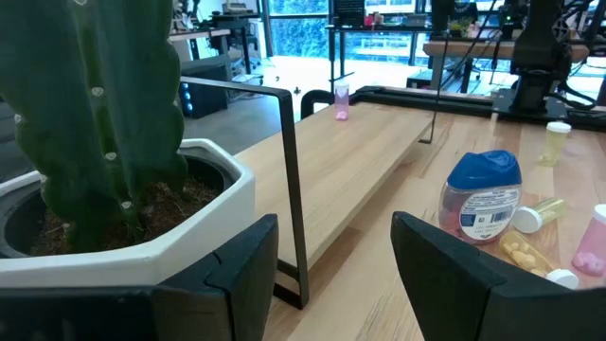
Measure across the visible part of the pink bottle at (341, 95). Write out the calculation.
Actual size ≈ 6.4 cm
Edge pixels: (341, 81), (342, 119)
Size in the image = sqrt((342 - 341)^2 + (119 - 81)^2) = 38 px
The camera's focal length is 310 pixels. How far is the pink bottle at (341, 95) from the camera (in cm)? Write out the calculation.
Distance = focal length * actual size / size in the image = 310 * 6.4 / 38 = 52.2 cm
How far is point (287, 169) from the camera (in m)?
0.192
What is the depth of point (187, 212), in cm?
17.2
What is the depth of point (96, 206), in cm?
15.0
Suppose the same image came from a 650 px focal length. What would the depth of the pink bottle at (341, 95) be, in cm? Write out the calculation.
Distance = focal length * actual size / size in the image = 650 * 6.4 / 38 = 109.5 cm
